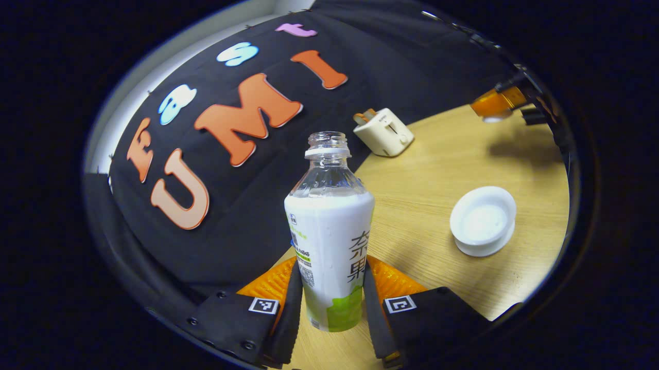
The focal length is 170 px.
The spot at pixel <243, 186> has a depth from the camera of 56.6 cm.
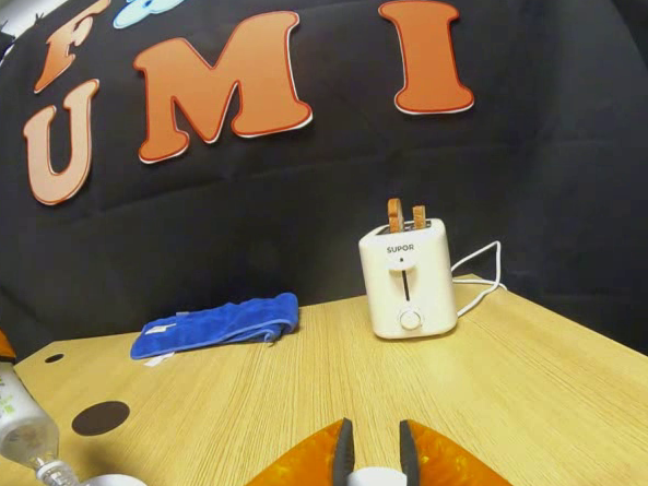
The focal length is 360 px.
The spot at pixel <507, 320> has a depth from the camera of 45.1 cm.
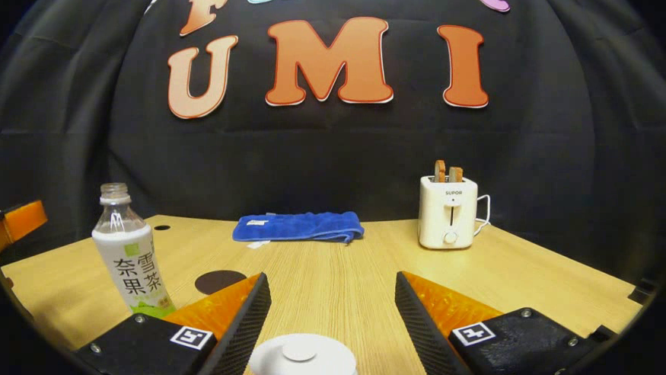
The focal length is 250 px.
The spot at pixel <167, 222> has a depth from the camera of 68.8 cm.
